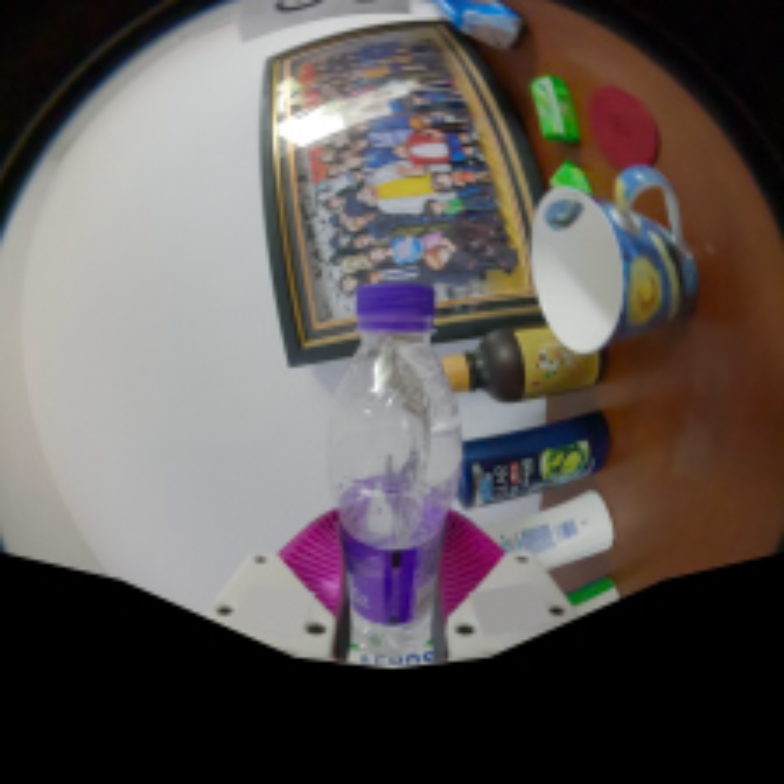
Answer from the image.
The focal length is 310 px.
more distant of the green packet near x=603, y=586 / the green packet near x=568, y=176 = the green packet near x=603, y=586
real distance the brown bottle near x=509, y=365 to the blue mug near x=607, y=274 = 14.9 cm
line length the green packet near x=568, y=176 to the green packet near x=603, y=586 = 43.0 cm
